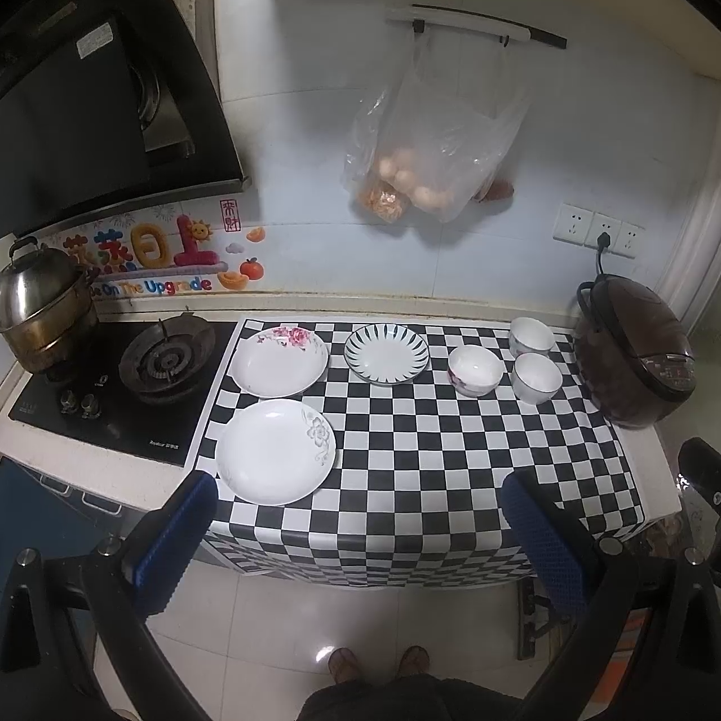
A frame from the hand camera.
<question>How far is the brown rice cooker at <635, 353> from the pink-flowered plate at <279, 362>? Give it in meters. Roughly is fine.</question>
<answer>0.75 meters</answer>
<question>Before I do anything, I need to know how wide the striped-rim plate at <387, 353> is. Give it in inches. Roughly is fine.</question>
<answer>7 inches</answer>
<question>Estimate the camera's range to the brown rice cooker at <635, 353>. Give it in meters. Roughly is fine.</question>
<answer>0.50 meters</answer>
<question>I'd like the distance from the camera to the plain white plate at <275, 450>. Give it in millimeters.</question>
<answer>611 millimeters</answer>
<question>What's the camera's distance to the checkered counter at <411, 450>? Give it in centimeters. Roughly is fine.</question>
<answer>62 centimeters</answer>
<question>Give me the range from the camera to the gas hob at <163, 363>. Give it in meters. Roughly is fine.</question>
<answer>0.73 meters</answer>
